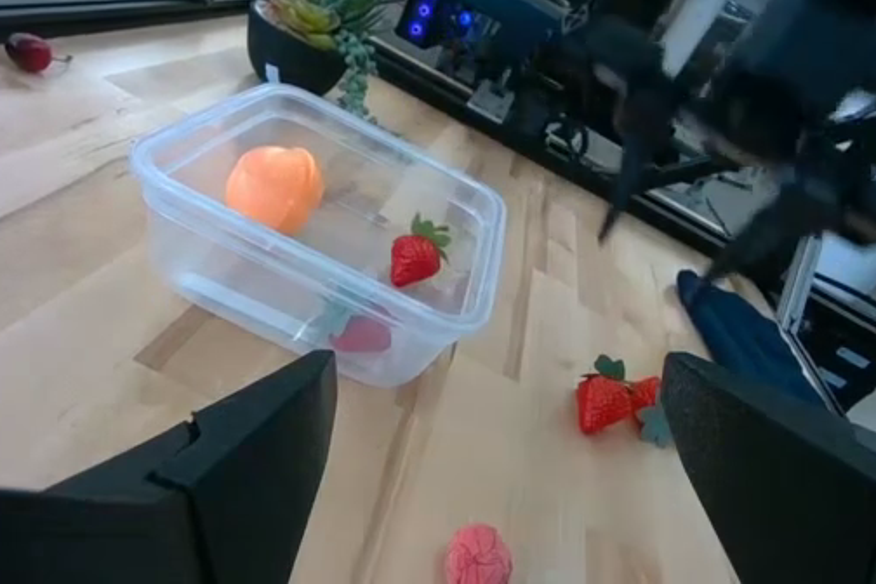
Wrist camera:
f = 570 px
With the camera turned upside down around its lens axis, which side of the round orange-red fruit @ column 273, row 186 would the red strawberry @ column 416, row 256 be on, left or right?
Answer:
left
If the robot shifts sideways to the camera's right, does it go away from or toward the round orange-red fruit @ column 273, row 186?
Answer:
away from
